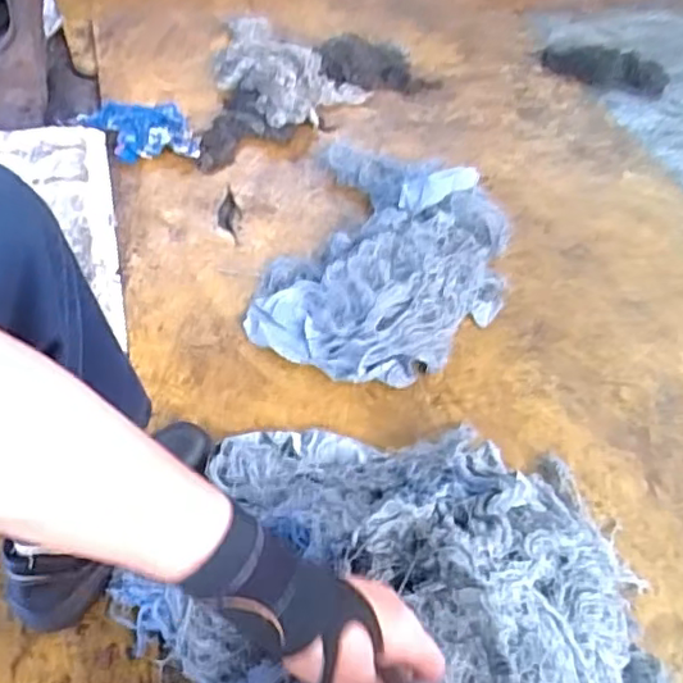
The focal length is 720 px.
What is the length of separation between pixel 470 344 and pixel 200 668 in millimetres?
568

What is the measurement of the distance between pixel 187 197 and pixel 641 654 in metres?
0.919

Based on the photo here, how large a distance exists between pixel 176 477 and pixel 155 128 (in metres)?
1.019

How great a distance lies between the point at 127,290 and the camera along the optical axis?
105.5 centimetres

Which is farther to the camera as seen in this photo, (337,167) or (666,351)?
(337,167)

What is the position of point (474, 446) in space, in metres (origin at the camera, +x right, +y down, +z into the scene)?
(0.158, 0.125, 0.845)

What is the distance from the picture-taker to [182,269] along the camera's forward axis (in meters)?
1.097

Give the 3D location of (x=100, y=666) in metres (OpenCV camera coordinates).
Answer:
(-0.244, 0.329, 0.730)

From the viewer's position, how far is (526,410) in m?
0.966

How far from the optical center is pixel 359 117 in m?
1.369

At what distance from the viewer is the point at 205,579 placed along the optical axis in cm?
36.0

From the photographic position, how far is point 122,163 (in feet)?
4.091

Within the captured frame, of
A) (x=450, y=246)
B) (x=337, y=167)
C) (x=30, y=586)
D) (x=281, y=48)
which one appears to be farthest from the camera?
(x=281, y=48)

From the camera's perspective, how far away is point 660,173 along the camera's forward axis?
1.303 metres

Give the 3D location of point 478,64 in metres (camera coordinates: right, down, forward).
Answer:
(0.293, -0.591, 1.529)

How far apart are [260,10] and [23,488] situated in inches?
59.44

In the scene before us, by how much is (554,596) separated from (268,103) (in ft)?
3.162

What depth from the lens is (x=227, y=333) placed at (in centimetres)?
100.9

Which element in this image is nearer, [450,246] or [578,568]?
[578,568]

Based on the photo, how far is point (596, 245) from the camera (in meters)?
1.168

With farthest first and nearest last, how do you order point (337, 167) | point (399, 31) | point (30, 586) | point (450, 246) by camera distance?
point (399, 31) > point (337, 167) > point (450, 246) > point (30, 586)

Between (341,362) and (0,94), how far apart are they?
81.5cm

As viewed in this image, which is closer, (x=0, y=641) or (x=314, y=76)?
(x=0, y=641)
